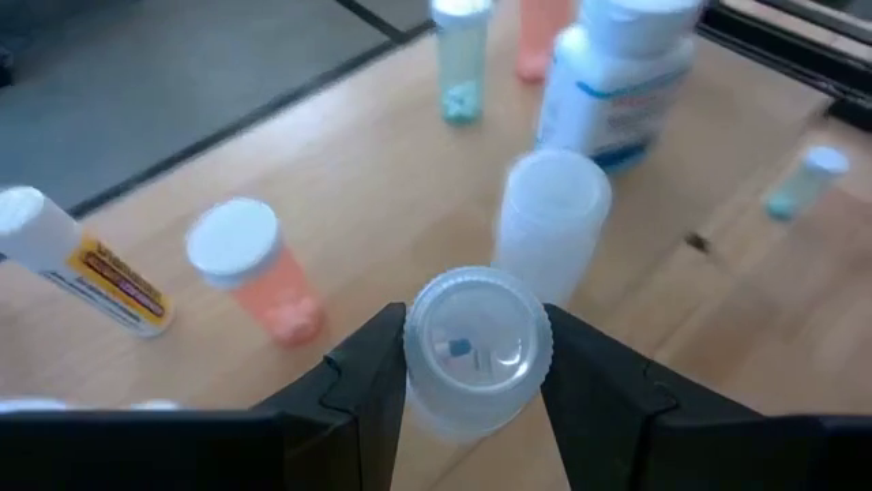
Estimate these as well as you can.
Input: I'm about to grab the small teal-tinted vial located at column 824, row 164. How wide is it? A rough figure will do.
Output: 3cm
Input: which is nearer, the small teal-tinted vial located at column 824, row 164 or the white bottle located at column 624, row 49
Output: the white bottle
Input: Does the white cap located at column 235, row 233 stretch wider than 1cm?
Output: yes
